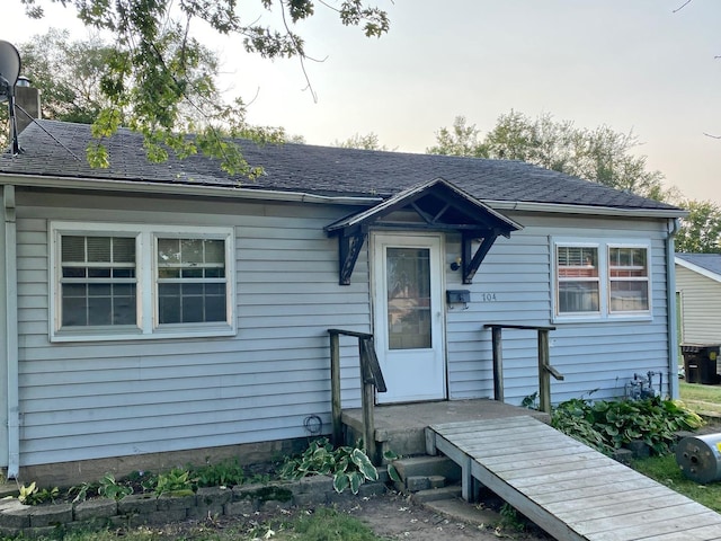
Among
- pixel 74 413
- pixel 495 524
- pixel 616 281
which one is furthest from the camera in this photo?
pixel 616 281

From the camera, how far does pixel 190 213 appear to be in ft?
18.6

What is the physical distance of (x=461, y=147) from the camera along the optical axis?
33.5m

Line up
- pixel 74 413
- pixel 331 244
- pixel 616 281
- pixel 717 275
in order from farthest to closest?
pixel 717 275 → pixel 616 281 → pixel 331 244 → pixel 74 413

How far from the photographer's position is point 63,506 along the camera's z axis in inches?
174

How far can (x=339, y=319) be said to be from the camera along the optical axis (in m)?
6.27

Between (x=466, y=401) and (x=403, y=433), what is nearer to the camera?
(x=403, y=433)

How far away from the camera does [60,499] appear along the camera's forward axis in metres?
4.75

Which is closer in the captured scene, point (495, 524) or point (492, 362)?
point (495, 524)

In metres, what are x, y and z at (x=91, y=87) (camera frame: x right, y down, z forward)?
(-10.12, -6.90, 20.52)

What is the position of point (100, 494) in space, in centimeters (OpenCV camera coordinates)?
(-227, 196, 477)

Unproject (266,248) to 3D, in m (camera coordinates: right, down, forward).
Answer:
(-1.03, -0.24, 5.95)

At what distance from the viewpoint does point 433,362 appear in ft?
21.9

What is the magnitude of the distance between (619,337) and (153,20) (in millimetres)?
7019

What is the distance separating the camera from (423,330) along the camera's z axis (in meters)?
6.69

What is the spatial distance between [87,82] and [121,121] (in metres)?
18.1

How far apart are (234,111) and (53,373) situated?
3.07 m

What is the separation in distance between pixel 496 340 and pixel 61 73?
20.5 metres

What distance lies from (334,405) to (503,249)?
303cm

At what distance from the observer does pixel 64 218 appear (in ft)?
17.0

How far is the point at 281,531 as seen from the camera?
4.29 m

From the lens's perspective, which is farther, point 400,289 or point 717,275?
point 717,275

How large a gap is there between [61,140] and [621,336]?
25.9 ft
